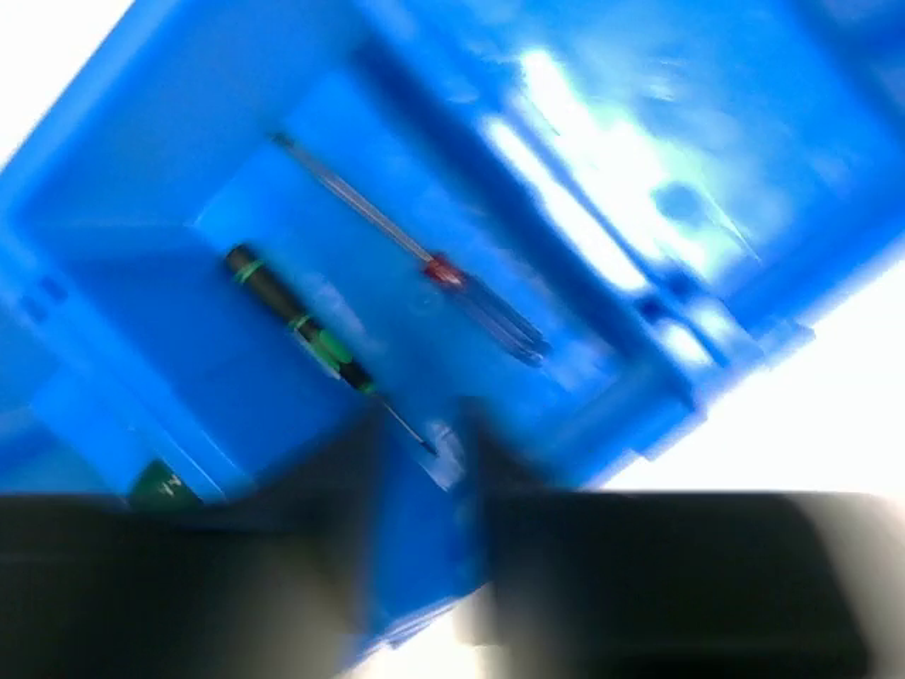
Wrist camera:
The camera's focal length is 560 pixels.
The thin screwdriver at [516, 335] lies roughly 6 inches from the fingertips.
